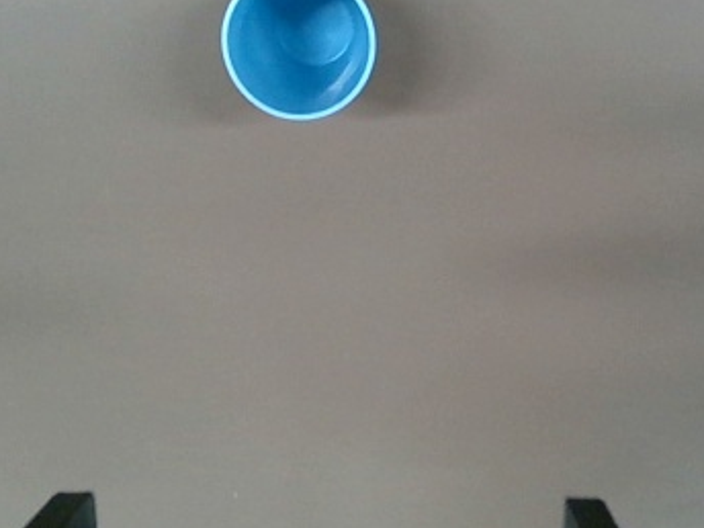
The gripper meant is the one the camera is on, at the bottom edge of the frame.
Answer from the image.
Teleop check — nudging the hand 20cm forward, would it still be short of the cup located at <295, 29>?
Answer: yes
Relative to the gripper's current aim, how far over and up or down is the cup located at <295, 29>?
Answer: 4.5cm to the left, 14.5cm up
